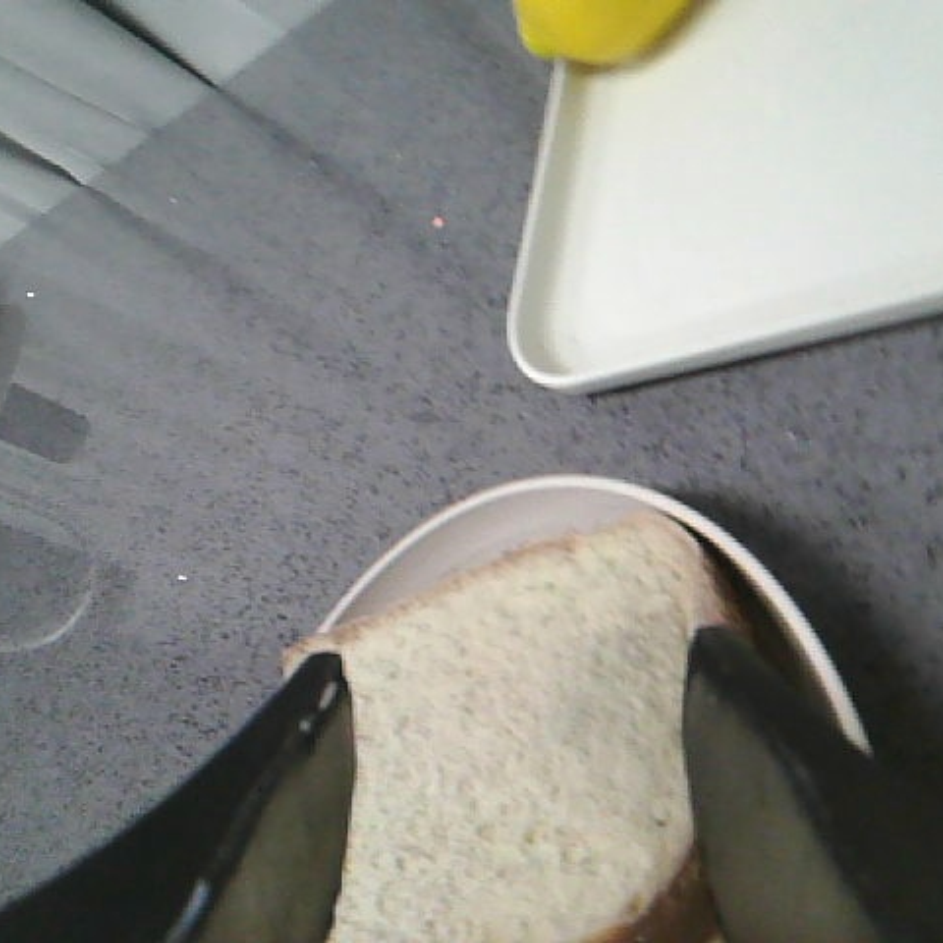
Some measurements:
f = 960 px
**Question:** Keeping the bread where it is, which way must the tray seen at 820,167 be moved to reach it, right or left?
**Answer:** left

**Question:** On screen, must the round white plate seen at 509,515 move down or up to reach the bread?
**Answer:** down

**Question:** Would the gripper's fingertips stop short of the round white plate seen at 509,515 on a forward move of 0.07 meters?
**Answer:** yep

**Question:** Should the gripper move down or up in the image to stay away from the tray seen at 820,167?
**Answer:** down

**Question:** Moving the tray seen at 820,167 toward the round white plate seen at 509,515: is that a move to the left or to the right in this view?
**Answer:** left

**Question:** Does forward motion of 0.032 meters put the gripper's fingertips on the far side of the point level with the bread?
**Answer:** nope

